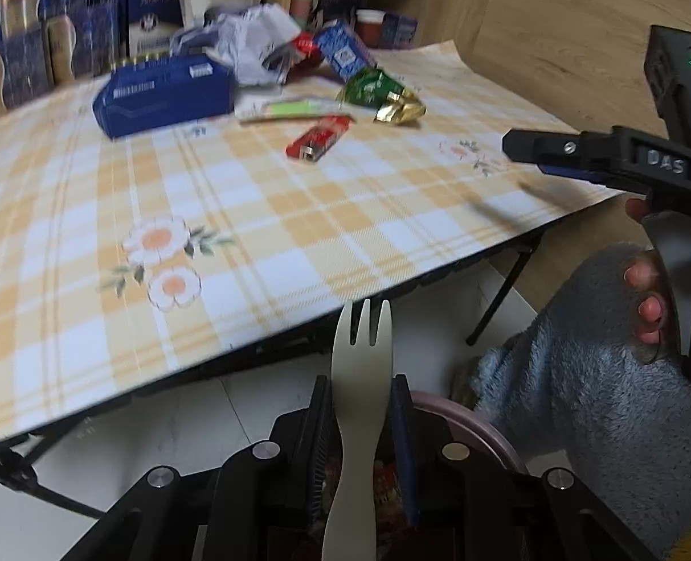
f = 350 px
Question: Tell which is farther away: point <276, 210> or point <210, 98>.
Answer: point <210, 98>

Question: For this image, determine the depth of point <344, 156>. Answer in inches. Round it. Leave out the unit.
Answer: 10

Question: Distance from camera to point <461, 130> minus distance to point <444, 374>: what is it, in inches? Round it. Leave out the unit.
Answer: -15

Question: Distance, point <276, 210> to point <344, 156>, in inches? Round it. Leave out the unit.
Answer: 3

